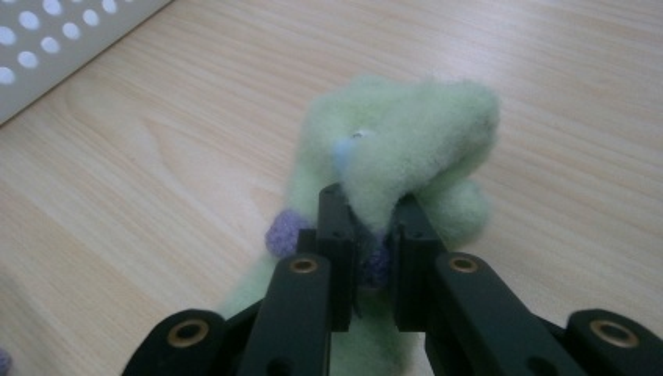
### Tell me how far into the scene pixel [66, 35] sits, measured from the camera.
0.205 m

### Could you figure out which of pixel [199, 90] and pixel [648, 218] is farther away?
Pixel [199, 90]

### Next, the distance between pixel [651, 253] and pixel [648, 218].
0.018 m

### Is the camera more than 0.07 m away from pixel [651, 253]?
Yes

